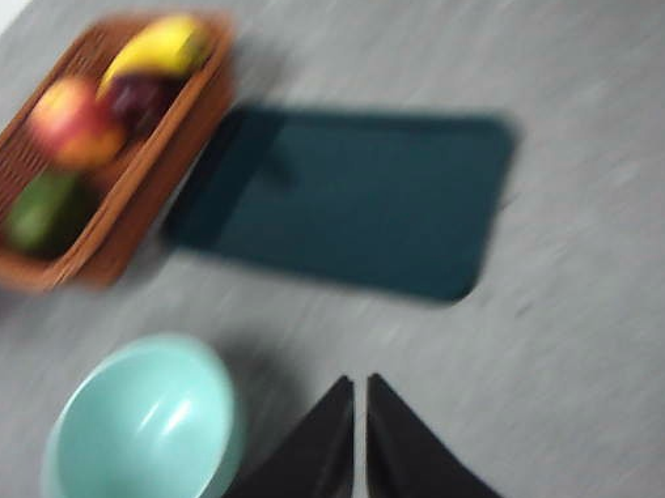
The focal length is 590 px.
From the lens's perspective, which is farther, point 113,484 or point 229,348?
point 229,348

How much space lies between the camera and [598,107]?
417mm

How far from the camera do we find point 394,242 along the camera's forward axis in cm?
41.3

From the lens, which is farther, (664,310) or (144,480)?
(144,480)

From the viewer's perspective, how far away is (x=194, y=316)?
449 mm

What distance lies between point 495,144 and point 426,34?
0.505 feet

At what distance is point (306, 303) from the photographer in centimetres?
41.9

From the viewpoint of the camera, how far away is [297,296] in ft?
1.394

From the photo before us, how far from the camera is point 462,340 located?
0.363 metres

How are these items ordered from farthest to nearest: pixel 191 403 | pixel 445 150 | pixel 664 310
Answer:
pixel 445 150, pixel 191 403, pixel 664 310

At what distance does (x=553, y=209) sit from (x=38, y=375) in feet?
1.331

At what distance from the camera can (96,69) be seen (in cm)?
57.8

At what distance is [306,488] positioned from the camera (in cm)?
7.9

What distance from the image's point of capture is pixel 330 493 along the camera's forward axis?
86 mm

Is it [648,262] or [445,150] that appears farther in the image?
[445,150]

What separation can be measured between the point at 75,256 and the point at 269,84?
0.793 feet

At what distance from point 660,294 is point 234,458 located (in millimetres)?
264

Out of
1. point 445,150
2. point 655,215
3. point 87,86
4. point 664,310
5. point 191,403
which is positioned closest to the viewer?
point 664,310

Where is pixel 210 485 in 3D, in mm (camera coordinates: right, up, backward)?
(-65, -127, -318)

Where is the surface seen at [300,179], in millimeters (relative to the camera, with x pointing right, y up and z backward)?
(-26, 56, -479)

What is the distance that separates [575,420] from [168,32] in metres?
0.417

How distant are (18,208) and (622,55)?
49.1cm

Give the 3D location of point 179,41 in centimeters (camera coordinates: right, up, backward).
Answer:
(-12.2, 16.7, -48.1)
